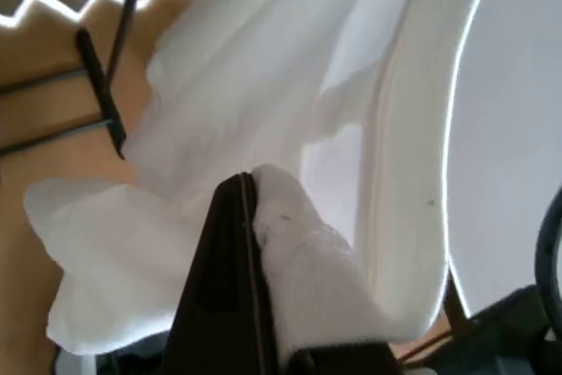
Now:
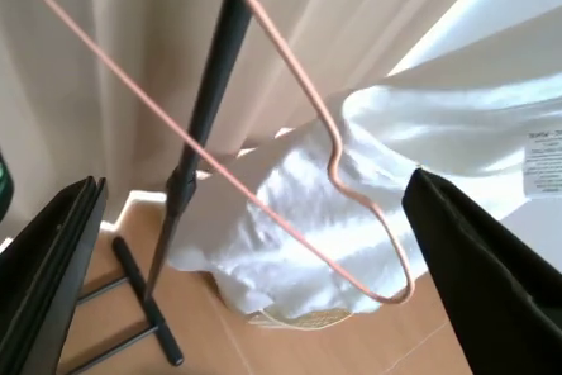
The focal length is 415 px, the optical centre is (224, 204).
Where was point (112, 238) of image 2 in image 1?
[75, 28]
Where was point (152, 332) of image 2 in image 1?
[105, 124]
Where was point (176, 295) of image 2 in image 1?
[133, 97]
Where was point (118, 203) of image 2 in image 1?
out of view
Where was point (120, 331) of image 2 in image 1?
[75, 118]
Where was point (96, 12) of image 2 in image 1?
out of view
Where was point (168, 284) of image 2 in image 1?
[127, 85]
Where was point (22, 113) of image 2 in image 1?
out of view
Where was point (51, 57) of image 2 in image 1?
out of view
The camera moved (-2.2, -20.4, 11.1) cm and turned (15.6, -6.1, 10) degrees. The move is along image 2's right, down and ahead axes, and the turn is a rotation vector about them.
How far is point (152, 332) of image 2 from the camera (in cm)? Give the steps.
Same point in image 1: (105, 124)
Lens distortion: small
Without the rotation = (105, 124) rotated by (-15.6, 6.1, -10) degrees = (151, 255)
Disparity in y = 255 - 332 = -77 px
Pixels from centre = 255 - 204 = 51 px
Depth = (focal length * move down - pixels from centre * move ahead) / disparity = (415 * (-20.4) - 51 * 11.1) / (-77) = (-8466 - 566.1) / (-77) = -9032.1 / (-77) = 117.3 cm
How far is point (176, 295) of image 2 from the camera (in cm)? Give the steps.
Same point in image 1: (133, 97)
Lens distortion: small
Without the rotation = (133, 97) rotated by (-15.6, 6.1, -10) degrees = (174, 225)
Disparity in y = 225 - 295 = -70 px
Pixels from centre = 225 - 204 = 21 px
Depth = (focal length * move down - pixels from centre * move ahead) / disparity = (415 * (-20.4) - 21 * 11.1) / (-70) = (-8466 - 233.1) / (-70) = -8699.1 / (-70) = 124.3 cm
